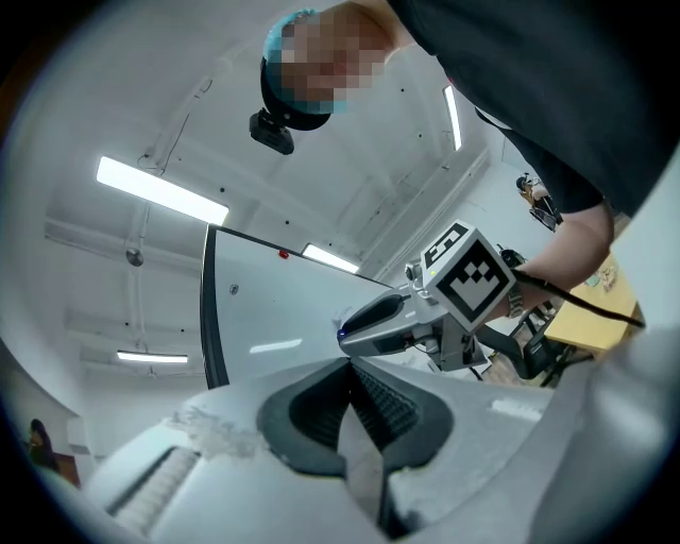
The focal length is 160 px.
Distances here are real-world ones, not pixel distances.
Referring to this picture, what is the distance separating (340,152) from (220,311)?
3.01 m

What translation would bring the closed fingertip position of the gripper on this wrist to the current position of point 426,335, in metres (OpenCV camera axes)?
(0.076, 0.009, 0.039)

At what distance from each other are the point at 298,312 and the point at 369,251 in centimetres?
390.8

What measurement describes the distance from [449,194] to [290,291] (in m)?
4.55

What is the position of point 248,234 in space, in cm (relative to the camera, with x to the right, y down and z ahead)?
(-156.2, -65.7, 233.8)

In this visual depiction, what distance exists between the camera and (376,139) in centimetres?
243.5

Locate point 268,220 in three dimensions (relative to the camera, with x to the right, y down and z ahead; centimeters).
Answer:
(-124.2, -88.8, 240.5)

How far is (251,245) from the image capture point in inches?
14.97

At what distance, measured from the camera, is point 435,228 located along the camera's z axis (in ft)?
12.19

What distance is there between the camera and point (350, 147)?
2326 millimetres

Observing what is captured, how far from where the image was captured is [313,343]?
256 mm

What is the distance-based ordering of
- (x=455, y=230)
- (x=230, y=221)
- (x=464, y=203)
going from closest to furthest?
(x=455, y=230) → (x=230, y=221) → (x=464, y=203)

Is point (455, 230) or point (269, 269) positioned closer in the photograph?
point (455, 230)

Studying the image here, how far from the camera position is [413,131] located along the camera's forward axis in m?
2.59

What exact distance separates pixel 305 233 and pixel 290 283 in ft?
9.24

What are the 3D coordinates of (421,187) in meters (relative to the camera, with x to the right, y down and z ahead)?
(1.940, -2.205, 3.535)

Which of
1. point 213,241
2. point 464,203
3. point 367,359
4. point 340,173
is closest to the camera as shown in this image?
point 367,359

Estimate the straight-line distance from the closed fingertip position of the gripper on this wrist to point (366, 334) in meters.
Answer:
0.07

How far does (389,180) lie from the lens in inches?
127.26

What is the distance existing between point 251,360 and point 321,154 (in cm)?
287.0

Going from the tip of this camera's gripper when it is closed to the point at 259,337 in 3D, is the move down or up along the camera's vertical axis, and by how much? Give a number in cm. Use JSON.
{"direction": "down", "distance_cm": 3.3}

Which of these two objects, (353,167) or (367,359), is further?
(353,167)

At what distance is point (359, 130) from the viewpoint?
7.163 feet

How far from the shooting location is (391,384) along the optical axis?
70mm

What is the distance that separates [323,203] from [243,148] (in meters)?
1.58

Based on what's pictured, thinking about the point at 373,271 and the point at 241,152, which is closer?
the point at 241,152

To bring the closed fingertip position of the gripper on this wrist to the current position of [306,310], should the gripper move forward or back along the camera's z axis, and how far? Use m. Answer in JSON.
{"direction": "forward", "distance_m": 0.211}
